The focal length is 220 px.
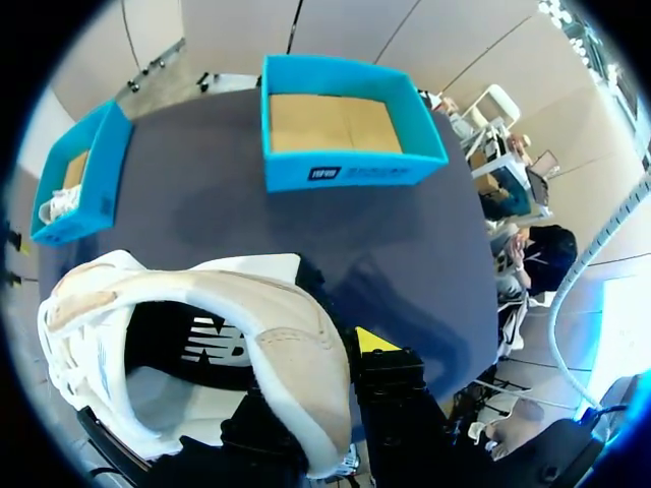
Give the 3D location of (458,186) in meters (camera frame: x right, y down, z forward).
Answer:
(0.379, -0.203, 0.589)

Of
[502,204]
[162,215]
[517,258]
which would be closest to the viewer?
[162,215]

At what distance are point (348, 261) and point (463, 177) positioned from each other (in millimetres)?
507

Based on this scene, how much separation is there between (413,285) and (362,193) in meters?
0.246

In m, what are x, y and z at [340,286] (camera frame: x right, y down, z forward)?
(0.002, 0.073, 0.433)

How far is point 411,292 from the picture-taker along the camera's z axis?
48.3 cm

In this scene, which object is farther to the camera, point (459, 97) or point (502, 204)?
point (459, 97)

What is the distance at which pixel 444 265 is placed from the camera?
0.524 m

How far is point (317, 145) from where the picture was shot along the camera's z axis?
17.91 inches

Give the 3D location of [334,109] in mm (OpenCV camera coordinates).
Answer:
(-14, -376, 484)

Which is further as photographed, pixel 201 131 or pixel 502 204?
pixel 502 204

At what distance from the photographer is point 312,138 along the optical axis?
1.487 ft

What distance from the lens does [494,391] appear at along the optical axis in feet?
4.082

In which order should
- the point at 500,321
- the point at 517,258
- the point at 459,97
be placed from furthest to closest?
1. the point at 459,97
2. the point at 500,321
3. the point at 517,258

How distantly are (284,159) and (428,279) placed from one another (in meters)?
0.426

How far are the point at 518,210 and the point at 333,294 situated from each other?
5.949 ft

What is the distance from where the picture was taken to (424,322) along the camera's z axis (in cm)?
48.5

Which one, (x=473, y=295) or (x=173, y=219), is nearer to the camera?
(x=173, y=219)

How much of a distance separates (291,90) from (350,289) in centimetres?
51.9

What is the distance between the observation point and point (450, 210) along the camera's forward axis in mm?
559

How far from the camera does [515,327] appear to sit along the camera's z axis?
83.6 cm

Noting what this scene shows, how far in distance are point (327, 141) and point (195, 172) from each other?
311 mm

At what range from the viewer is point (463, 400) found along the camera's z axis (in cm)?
139.3
